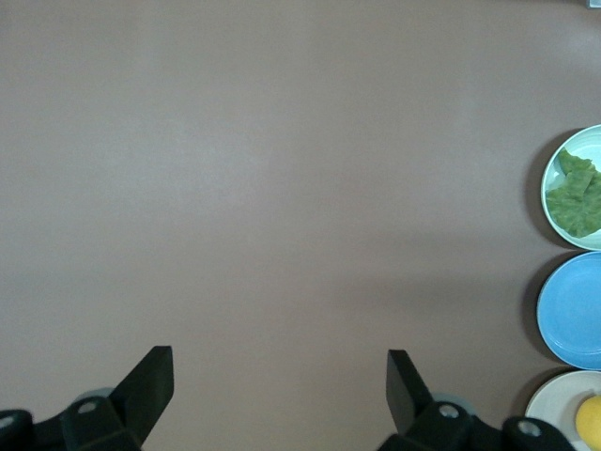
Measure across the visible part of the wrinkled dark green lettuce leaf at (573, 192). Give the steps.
Actual size ≈ 12.8 cm
Endpoints: (573, 156), (573, 236)
Size in the image = 236 − 156 = 80 px
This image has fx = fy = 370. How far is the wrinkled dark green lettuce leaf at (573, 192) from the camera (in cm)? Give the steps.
Distance from the camera = focal length × actual size / size in the image = 370 × 12.8 / 80 = 59.2 cm
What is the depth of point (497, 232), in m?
0.598
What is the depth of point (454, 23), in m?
0.572
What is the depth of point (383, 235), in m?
0.601
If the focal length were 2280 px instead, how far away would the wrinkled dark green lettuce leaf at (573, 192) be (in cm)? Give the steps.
Distance from the camera = focal length × actual size / size in the image = 2280 × 12.8 / 80 = 364.8 cm
